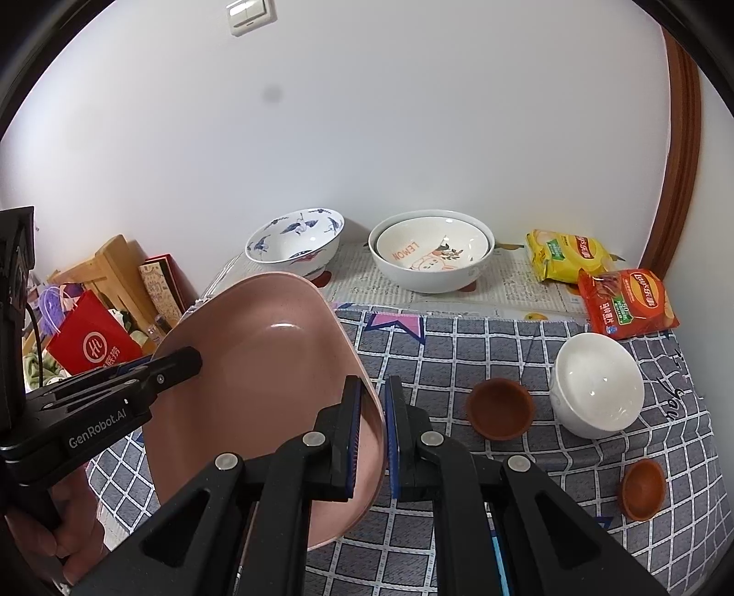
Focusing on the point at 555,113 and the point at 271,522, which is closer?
the point at 271,522

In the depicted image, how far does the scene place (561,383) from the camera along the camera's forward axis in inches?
9.67

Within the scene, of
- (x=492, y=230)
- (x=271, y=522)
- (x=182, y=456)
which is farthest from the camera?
(x=492, y=230)

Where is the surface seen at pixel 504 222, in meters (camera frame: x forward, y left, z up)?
(0.479, -0.251, 0.173)

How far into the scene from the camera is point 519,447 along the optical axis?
23.8cm

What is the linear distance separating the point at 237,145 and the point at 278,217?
18.7cm

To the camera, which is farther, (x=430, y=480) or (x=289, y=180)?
(x=289, y=180)

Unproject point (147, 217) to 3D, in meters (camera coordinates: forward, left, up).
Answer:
(0.602, 0.665, 0.279)

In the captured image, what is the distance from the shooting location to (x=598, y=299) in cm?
30.0

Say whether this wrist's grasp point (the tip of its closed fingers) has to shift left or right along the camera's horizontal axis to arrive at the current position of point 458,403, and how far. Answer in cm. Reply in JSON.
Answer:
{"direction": "right", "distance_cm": 9.4}

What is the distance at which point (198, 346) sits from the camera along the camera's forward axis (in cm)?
15.7

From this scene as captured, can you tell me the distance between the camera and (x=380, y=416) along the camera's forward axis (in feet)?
0.332

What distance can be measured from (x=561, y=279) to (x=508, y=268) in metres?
0.098

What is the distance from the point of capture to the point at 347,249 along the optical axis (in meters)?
0.551

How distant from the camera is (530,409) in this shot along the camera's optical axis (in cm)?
24.0

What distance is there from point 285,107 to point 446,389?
1.733ft

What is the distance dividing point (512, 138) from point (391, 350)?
1.330 feet

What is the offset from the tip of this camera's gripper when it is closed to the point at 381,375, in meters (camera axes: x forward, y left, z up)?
(0.203, -0.009, -0.039)

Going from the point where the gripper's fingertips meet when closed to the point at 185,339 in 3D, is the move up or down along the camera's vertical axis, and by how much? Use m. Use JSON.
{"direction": "up", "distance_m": 0.019}

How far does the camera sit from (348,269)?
503 millimetres

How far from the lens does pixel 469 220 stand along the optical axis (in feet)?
1.491

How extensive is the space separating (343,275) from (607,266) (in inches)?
18.78

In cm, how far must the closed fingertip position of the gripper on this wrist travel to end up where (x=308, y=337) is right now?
4.9

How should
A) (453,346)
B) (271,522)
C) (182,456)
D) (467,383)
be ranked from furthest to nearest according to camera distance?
(453,346), (467,383), (182,456), (271,522)

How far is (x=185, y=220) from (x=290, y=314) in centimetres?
66.7

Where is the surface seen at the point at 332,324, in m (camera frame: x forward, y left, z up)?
(0.135, 0.019, -0.006)

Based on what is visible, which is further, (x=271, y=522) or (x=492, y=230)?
(x=492, y=230)
